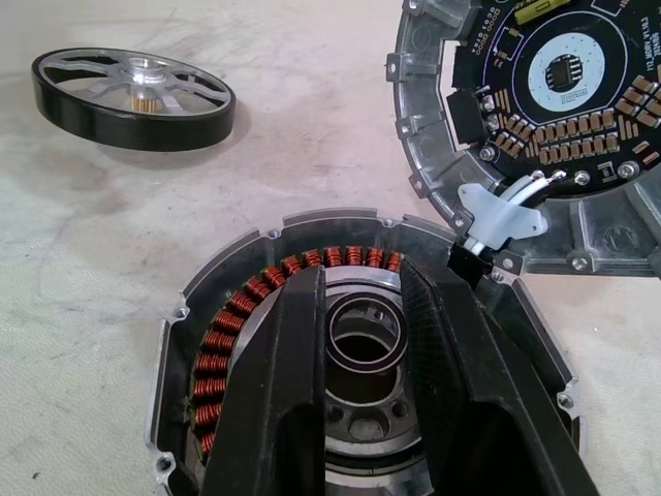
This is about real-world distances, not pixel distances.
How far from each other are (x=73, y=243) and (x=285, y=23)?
0.23 meters

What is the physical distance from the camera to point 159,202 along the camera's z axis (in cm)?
16.8

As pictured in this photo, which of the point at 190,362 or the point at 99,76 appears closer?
the point at 190,362

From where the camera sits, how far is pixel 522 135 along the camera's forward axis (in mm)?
98

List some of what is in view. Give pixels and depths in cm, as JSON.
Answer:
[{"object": "spoked rotor", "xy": [132, 95], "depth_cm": 19.0}, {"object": "motor housing", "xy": [362, 383], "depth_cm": 8.9}]

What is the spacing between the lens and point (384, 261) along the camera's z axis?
11.8cm

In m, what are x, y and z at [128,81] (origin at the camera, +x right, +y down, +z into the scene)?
(-0.093, -0.079, 0.192)

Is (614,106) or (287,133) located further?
(287,133)

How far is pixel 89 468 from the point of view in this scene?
100mm

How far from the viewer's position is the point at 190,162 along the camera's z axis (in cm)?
18.6

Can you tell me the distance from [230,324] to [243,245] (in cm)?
2.2

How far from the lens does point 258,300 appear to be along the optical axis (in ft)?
0.35

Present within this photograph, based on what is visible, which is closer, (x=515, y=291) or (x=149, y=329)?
(x=515, y=291)

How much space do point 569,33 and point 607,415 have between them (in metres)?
0.10

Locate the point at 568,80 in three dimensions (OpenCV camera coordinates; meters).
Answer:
(0.053, -0.037, 0.088)

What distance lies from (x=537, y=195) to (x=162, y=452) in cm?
10.2

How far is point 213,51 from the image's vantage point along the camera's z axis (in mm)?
266

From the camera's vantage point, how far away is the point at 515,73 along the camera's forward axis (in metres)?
0.10
